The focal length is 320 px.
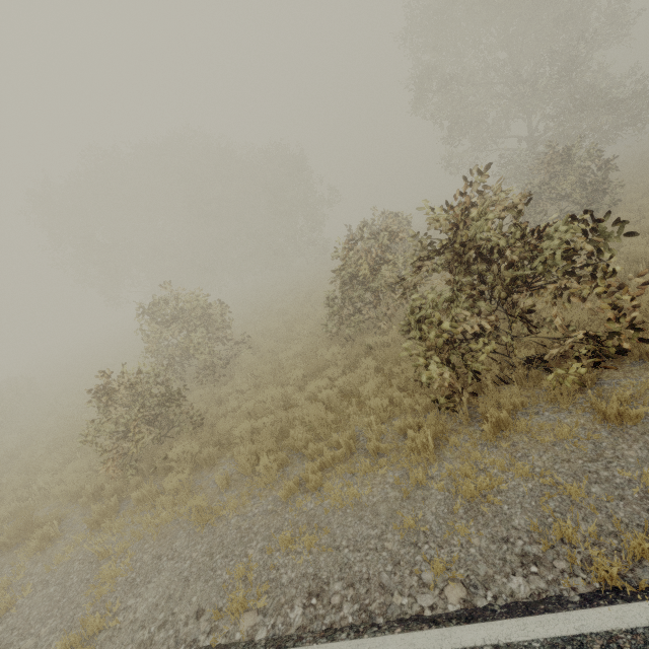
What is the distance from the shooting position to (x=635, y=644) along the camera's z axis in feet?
8.00

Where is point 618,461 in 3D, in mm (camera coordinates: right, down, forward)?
(3552, 1662, 3926)

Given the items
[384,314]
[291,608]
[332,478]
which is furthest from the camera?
[384,314]

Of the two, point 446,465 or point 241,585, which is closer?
point 241,585

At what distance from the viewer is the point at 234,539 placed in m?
4.89

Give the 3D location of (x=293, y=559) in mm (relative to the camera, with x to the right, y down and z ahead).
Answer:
(-406, 3080, 4258)

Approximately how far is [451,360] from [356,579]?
340 centimetres

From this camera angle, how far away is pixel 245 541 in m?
4.80

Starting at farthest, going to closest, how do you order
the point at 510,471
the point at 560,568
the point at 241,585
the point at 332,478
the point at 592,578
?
the point at 332,478, the point at 510,471, the point at 241,585, the point at 560,568, the point at 592,578

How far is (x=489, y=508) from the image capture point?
380 centimetres

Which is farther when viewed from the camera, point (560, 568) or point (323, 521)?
point (323, 521)

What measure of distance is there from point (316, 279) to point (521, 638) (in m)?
21.3

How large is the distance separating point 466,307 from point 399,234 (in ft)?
14.6

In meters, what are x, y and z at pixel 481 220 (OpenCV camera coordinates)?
(2.32, -1.54, 4.81)

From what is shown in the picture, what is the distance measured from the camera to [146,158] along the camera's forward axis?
104ft

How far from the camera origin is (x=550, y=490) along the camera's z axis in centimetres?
390

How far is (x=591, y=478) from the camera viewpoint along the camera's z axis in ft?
12.7

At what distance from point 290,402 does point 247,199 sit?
2889 cm

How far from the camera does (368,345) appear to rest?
9.22 metres

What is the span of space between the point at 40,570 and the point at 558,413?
9.22 metres

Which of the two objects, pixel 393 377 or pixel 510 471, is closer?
pixel 510 471

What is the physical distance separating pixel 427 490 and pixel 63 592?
5.93 m

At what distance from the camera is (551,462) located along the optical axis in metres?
4.22
